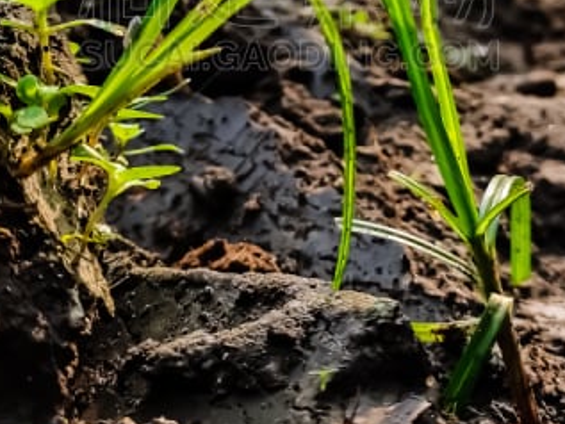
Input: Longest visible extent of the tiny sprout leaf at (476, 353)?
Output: 1.0 inches
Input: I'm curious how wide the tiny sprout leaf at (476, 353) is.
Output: 0.2 inches
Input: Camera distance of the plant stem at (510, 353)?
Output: 11.5 inches
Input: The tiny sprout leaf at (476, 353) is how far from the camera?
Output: 11.5 inches
